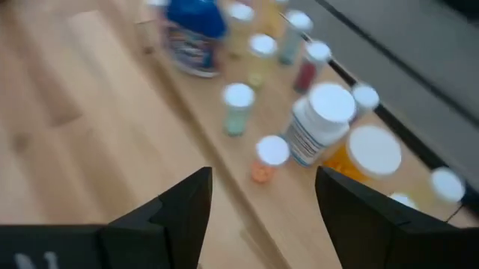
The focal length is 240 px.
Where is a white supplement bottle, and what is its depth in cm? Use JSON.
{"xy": [323, 109], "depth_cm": 19.2}
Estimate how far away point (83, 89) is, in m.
0.327
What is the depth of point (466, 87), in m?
1.291
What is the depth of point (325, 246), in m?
0.226
